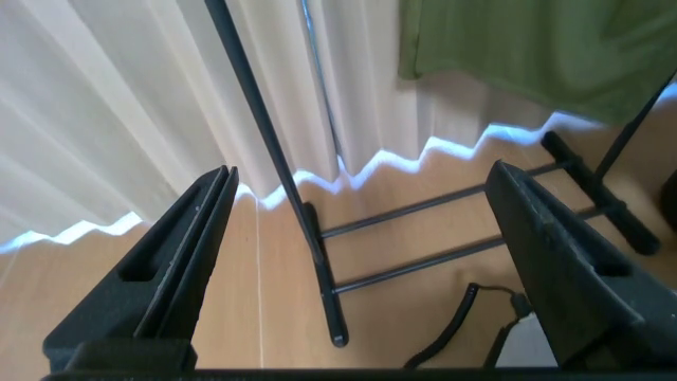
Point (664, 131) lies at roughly 981 mm from the camera.
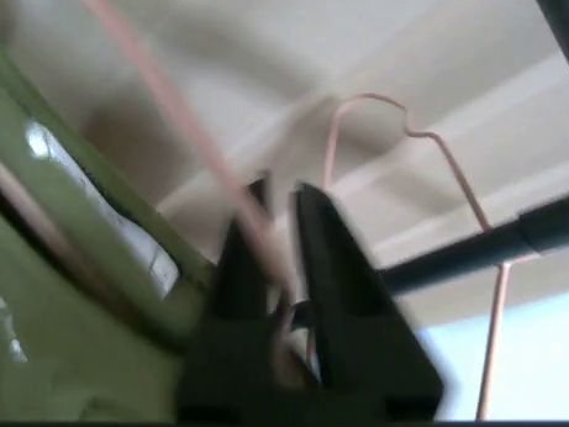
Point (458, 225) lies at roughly 657 mm from the camera.
